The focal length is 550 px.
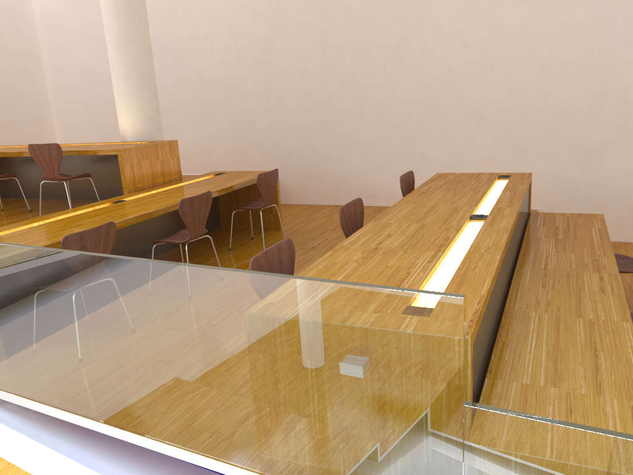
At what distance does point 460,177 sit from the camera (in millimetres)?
4369

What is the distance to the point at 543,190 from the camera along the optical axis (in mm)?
5715

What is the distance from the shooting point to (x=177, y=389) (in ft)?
6.85

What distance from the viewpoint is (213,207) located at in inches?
227

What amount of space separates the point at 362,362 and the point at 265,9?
573cm

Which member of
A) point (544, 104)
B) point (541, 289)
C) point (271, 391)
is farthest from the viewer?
point (544, 104)

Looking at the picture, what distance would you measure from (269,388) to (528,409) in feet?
2.78

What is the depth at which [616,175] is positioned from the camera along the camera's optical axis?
541cm

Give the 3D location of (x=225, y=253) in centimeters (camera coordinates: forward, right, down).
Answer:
(490, -81, 14)

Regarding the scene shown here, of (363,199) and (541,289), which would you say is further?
(363,199)

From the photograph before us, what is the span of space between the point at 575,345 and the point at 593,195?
390 centimetres

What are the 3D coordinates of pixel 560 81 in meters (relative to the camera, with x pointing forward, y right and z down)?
(5.39, 2.41, -1.53)

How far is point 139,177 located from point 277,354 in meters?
3.45

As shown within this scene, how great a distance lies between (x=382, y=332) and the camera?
159cm

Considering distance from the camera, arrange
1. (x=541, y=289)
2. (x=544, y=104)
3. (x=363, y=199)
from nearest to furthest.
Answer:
(x=541, y=289)
(x=544, y=104)
(x=363, y=199)

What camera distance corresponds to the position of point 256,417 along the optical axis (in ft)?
6.31

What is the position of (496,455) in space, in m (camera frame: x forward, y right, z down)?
(1.52, 0.50, 0.60)

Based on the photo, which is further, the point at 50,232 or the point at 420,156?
the point at 420,156

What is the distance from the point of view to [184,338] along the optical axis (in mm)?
1995

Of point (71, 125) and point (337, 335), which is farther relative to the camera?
point (71, 125)

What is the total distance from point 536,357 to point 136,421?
162cm

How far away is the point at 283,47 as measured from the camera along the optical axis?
6472 mm

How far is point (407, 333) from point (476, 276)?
0.65m
